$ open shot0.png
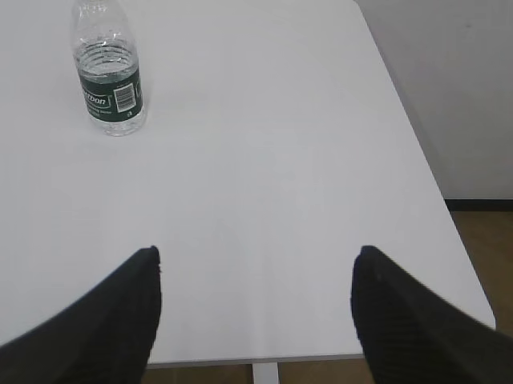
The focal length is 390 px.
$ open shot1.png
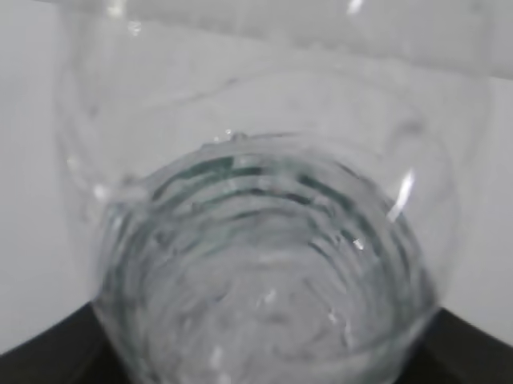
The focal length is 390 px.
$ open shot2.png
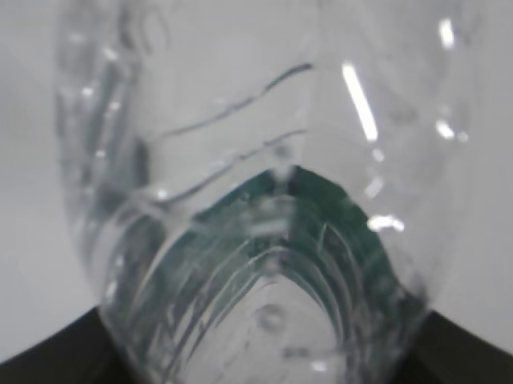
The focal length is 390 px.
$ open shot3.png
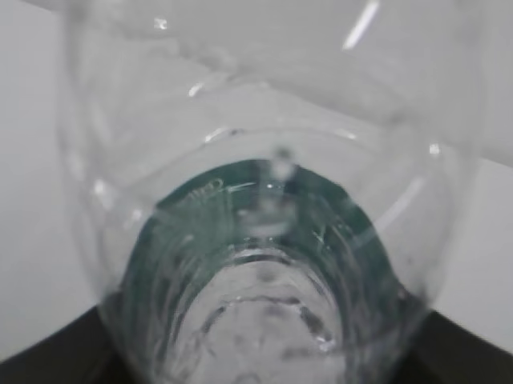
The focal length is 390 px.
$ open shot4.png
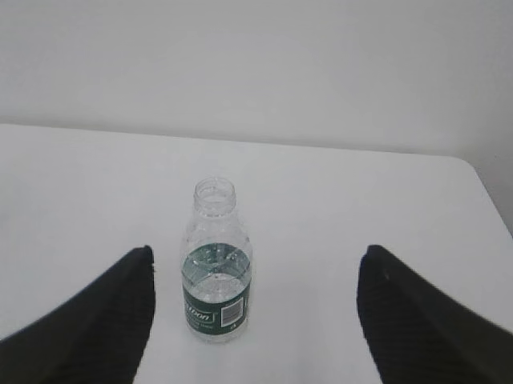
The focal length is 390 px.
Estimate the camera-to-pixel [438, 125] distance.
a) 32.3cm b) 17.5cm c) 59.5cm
c
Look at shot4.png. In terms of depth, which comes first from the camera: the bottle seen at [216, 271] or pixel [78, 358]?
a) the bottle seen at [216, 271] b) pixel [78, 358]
b
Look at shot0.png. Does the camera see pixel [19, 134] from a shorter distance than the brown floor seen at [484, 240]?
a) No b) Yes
b
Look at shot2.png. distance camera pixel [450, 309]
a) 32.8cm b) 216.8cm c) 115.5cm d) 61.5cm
a
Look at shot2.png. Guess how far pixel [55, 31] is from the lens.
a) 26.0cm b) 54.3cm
a
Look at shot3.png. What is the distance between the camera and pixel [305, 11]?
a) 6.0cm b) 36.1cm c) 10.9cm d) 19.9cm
b
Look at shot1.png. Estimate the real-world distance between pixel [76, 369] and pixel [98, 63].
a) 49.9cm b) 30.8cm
b
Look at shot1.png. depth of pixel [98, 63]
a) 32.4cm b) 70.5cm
a
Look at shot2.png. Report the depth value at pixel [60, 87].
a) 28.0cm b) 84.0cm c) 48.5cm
a
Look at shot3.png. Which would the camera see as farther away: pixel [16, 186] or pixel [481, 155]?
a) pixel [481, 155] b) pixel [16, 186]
a
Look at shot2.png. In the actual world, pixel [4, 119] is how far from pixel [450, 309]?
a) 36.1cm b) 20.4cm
a
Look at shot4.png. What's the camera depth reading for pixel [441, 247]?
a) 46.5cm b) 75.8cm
a
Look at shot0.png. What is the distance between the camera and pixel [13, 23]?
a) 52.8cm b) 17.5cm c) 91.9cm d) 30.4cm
a
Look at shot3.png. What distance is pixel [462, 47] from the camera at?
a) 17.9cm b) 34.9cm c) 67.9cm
b
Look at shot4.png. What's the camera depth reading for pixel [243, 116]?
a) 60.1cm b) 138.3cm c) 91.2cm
a
